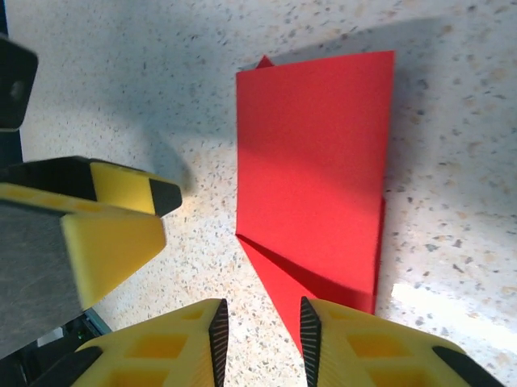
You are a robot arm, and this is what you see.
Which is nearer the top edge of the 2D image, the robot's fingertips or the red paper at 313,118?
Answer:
the red paper at 313,118
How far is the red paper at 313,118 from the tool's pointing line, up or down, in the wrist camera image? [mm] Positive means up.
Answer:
39
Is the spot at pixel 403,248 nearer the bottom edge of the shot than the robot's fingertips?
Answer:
no
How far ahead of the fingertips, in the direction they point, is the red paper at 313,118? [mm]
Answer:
82
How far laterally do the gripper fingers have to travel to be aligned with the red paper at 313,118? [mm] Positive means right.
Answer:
23
